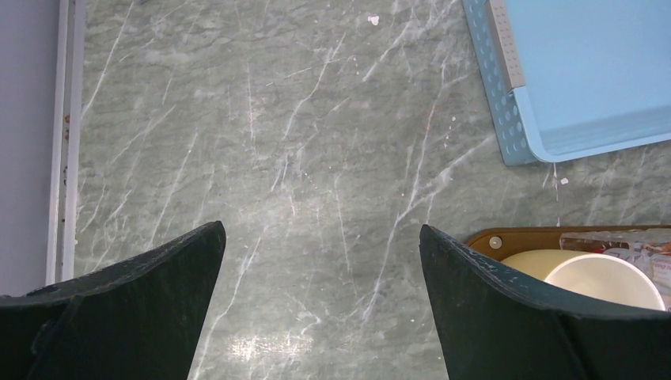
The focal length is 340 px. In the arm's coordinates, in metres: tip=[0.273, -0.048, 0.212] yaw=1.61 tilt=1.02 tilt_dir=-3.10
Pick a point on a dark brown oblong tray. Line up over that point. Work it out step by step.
Dark brown oblong tray: at (523, 239)
Where the gripper would land: (331, 235)
Gap right in the image ≈ 0.178 m
Gap up in the image ≈ -0.003 m
Image right, in the arm's axes = (cos(yaw), sin(yaw)) = (cos(1.61), sin(1.61)) = (-0.039, 0.999)
Image up, in the arm's axes = (-sin(yaw), cos(yaw)) = (-0.999, -0.039)
Move = gap right × image right + gap up × image up = 0.178 × (-0.039, 0.999) + (-0.003) × (-0.999, -0.039) = (-0.004, 0.178) m
New position = tip + move = (0.273, -0.048) + (-0.004, 0.178) = (0.269, 0.130) m
Length of the move = √((-0.004)² + 0.178²) = 0.178 m
Lined up to begin with (within 0.02 m)? 0.178 ≥ 0.02, so no
